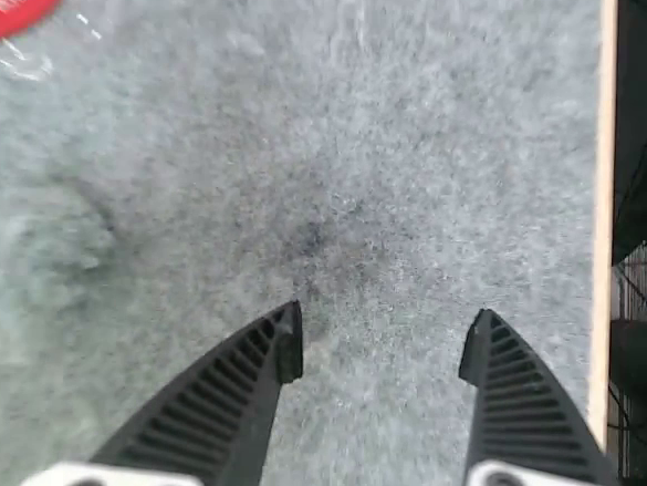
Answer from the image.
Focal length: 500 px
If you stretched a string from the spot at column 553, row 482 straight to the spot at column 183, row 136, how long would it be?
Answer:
The real-world distance between the spot at column 553, row 482 and the spot at column 183, row 136 is approximately 17.2 cm.
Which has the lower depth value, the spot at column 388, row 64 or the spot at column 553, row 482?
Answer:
In the depth comparison of the spot at column 388, row 64 and the spot at column 553, row 482, the closer one is the spot at column 553, row 482.
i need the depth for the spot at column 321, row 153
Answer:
Relative to the camera, the spot at column 321, row 153 sits at a depth of 19.2 cm.
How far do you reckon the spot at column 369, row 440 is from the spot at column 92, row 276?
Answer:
The real-world distance between the spot at column 369, row 440 and the spot at column 92, row 276 is approximately 11.6 cm.
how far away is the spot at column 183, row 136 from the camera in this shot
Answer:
The z-distance from the camera to the spot at column 183, row 136 is 19.8 cm.
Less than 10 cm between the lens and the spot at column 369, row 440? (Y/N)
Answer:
N.
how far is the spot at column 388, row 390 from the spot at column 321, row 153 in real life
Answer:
From the spot at column 321, row 153 to the spot at column 388, row 390 it is 9.2 cm.
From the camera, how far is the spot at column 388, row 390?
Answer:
The z-distance from the camera to the spot at column 388, row 390 is 17.9 cm.
